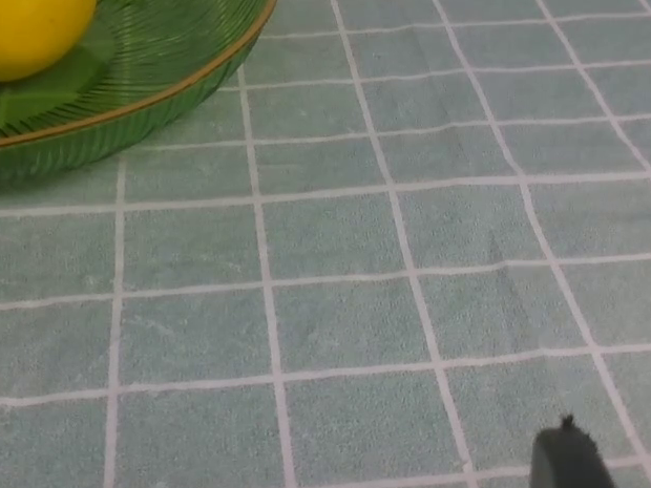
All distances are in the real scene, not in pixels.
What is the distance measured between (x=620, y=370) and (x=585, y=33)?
0.666 ft

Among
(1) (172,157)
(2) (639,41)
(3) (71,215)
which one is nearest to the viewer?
(3) (71,215)

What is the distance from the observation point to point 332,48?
42.4 cm

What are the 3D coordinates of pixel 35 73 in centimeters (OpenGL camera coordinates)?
(-11.8, 6.9, -38.8)

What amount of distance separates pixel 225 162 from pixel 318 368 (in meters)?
0.109

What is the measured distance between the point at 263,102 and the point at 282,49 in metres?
0.044

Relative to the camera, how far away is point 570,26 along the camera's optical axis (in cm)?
44.0

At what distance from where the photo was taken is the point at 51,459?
25.7 cm

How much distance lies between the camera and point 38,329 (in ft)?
0.960

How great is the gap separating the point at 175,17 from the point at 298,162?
0.123 m

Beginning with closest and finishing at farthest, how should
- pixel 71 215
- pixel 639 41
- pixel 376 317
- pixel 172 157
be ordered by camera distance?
pixel 376 317
pixel 71 215
pixel 172 157
pixel 639 41

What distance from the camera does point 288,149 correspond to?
1.201ft

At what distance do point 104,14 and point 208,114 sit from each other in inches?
3.92

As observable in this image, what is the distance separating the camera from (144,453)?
259mm

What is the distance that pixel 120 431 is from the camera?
0.865 ft

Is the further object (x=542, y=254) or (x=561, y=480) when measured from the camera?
(x=542, y=254)

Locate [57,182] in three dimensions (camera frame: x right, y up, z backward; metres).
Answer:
(-0.098, 0.023, -0.347)

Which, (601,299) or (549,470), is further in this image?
(601,299)

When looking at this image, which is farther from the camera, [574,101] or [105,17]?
[105,17]

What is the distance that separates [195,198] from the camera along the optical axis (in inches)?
13.48

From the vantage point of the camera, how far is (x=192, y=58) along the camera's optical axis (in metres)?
0.409

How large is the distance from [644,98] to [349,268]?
16.0 centimetres

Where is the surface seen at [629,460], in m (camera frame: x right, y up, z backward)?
(0.082, -0.059, -0.260)
